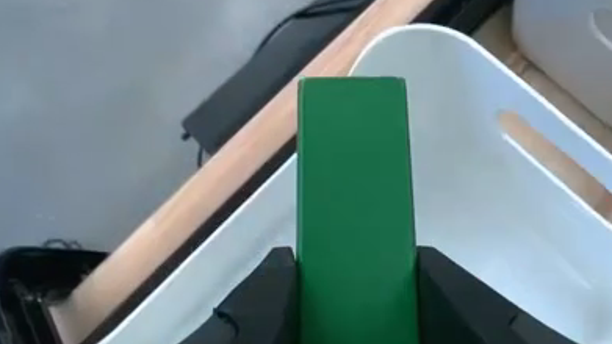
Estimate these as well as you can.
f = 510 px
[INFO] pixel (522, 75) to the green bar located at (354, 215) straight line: 16.0 cm.
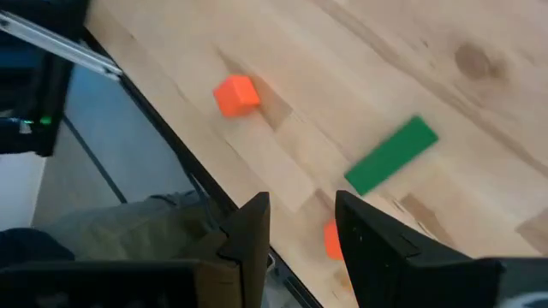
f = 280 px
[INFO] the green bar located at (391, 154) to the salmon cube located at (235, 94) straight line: 15.0 cm.
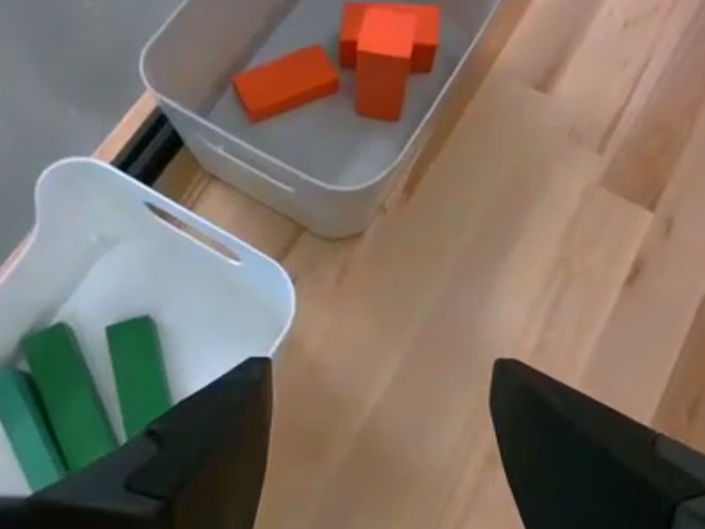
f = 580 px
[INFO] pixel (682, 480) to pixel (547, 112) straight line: 34.9 cm.
